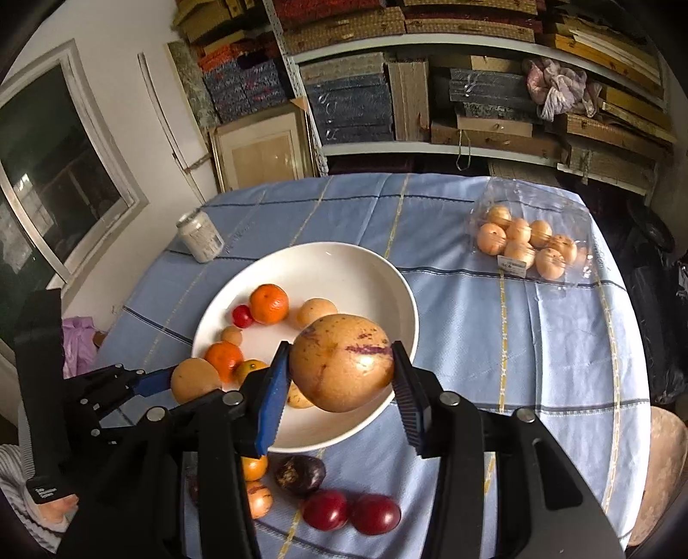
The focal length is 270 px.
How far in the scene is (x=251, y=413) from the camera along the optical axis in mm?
72

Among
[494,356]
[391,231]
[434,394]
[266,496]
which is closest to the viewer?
[434,394]

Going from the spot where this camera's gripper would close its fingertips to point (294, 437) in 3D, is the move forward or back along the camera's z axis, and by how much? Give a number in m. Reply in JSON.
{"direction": "forward", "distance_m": 0.075}

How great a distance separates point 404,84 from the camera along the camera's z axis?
2.870 feet

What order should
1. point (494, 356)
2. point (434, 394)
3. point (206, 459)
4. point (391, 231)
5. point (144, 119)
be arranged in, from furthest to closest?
1. point (144, 119)
2. point (391, 231)
3. point (494, 356)
4. point (434, 394)
5. point (206, 459)

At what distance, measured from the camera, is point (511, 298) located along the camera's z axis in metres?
0.260

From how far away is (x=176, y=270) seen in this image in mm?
450

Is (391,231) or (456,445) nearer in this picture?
(456,445)

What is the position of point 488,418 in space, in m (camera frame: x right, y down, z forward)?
(0.049, 0.044, 0.068)

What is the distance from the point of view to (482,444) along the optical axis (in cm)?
5.4

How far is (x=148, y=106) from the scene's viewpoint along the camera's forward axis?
2.844 ft

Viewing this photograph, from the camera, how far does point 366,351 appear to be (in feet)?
0.321

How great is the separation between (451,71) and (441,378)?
3.744 feet

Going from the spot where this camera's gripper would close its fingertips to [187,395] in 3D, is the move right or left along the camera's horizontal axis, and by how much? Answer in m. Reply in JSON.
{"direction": "left", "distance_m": 0.114}

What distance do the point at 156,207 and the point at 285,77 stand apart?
37.61 inches

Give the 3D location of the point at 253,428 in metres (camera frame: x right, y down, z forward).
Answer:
(-0.026, 0.043, 0.067)

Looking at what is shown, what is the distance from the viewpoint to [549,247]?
255 mm

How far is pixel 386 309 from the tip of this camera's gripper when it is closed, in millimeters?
158

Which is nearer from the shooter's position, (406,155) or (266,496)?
(266,496)

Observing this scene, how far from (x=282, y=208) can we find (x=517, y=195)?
430mm

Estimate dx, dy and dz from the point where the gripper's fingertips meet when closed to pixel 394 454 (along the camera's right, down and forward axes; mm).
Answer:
(46, 114, 64)

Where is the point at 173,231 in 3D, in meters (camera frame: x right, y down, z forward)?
(-0.939, -0.294, 1.262)

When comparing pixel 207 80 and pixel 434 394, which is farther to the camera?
pixel 207 80

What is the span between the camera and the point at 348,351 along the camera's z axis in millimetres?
96

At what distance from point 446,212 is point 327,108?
1022 mm

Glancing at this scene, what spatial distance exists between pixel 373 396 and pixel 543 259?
0.950 feet

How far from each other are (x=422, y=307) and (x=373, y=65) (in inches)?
43.77
